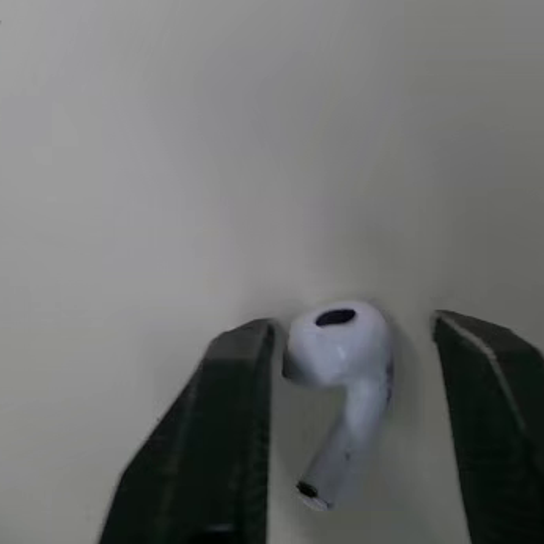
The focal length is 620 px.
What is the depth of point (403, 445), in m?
0.103
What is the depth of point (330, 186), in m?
0.098
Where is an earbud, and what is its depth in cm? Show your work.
Position in the image: (343, 354)
Edges: (328, 509), (342, 302)
Size in pixels = √((342 - 328)² + (509 - 302)²) = 207 px
Physical size ≈ 3.1 cm
Distance = focal length × physical size / size in pixels = 620 × 3.1 / 207 = 9.3 cm
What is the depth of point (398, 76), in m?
0.092
